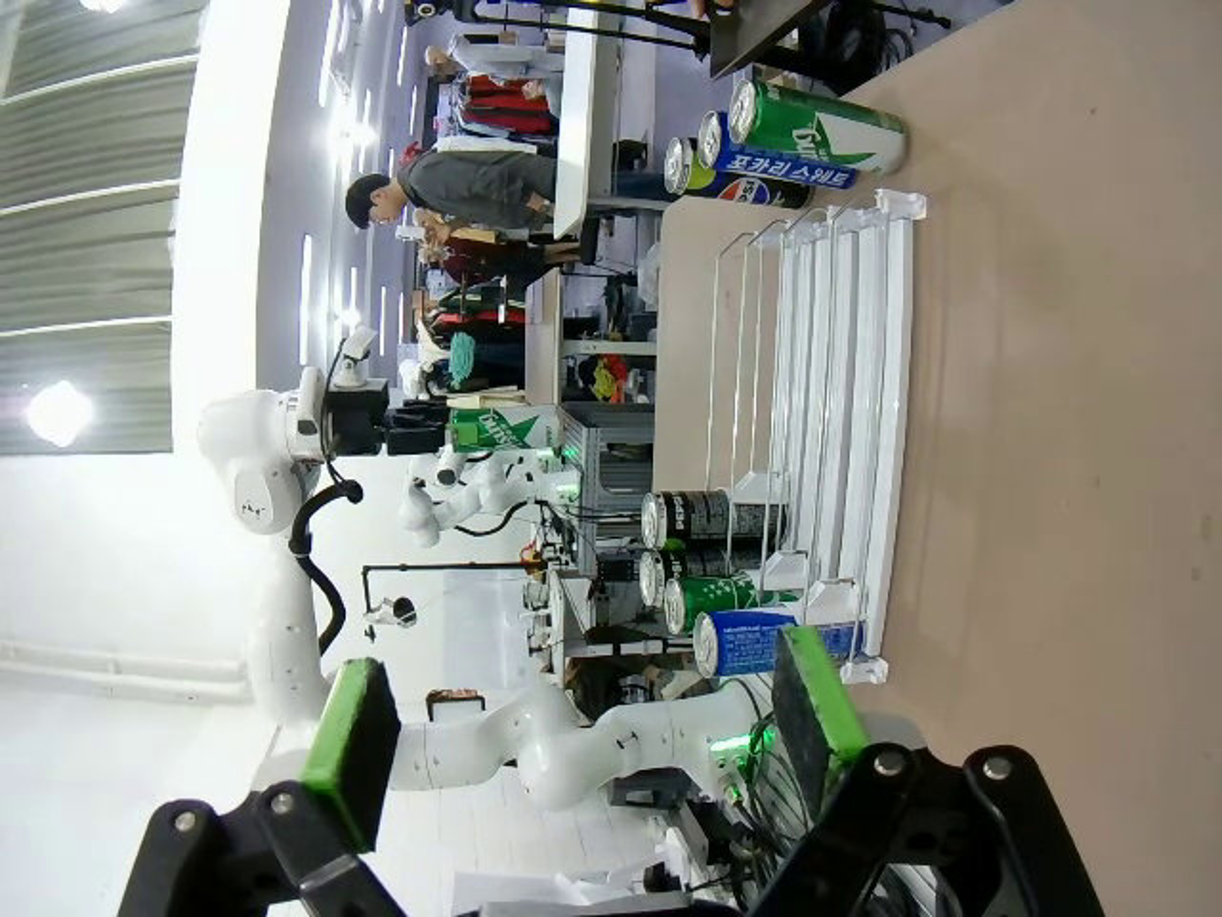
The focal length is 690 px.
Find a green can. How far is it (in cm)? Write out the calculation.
Pixel: (684, 597)
Edges: (662, 609), (781, 592)
Size in the image = sqrt((781 - 662)**2 + (609 - 592)**2) = 120 px
True size ~ 10.9 cm
Distance from the camera = focal length * true size / size in the image = 690 * 10.9 / 120 = 62.7 cm
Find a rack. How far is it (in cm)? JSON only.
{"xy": [821, 402], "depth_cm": 60.7}
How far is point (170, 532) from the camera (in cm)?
376.4
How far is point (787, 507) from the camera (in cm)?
67.4
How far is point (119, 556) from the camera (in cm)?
367.8
